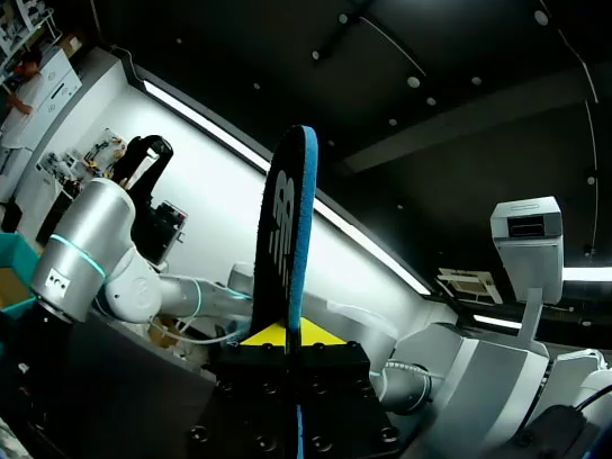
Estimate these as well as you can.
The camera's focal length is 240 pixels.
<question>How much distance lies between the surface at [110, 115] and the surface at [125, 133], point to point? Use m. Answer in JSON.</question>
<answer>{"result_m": 0.49}</answer>
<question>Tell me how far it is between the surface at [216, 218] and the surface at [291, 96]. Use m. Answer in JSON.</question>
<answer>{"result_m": 1.87}</answer>
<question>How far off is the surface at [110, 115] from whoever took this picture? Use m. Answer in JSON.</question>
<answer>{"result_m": 2.33}</answer>
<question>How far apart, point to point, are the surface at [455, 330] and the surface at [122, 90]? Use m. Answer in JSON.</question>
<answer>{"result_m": 4.47}</answer>
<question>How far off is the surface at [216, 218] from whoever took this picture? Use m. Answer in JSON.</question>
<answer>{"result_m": 2.94}</answer>
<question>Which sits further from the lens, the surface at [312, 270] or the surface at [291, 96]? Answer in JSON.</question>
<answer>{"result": "surface at [312, 270]"}</answer>
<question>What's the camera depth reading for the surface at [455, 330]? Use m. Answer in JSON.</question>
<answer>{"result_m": 0.45}</answer>
